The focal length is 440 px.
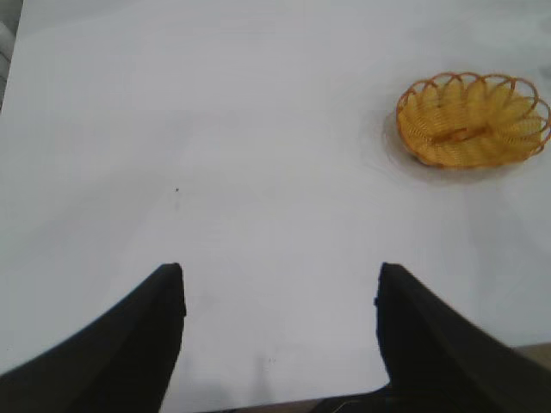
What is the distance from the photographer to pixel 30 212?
16.74 inches

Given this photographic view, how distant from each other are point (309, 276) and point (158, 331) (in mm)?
301

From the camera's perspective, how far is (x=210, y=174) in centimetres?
43.9

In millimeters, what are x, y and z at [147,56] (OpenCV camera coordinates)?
(-150, -157, 504)

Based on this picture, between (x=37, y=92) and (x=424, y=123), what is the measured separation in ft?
1.34

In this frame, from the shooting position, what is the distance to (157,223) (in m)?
0.42

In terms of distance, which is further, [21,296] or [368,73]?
[368,73]

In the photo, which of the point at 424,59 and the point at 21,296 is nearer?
the point at 21,296

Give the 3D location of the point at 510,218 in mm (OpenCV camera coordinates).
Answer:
(211, 22, 410)

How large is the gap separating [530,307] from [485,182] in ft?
0.39

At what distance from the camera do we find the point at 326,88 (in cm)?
48.2

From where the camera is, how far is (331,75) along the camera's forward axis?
489 mm

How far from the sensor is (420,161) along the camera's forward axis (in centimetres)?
44.1

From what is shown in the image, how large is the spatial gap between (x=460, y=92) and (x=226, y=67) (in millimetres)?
247

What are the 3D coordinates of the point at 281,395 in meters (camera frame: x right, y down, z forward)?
(0.001, 0.160, 0.356)

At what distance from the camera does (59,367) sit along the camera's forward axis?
0.07 m

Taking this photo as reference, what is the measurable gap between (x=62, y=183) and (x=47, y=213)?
0.107ft

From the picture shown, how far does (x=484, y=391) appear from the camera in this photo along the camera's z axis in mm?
66

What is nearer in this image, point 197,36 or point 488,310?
point 488,310

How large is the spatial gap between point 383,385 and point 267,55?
35.5 centimetres

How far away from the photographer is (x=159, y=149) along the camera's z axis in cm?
45.3
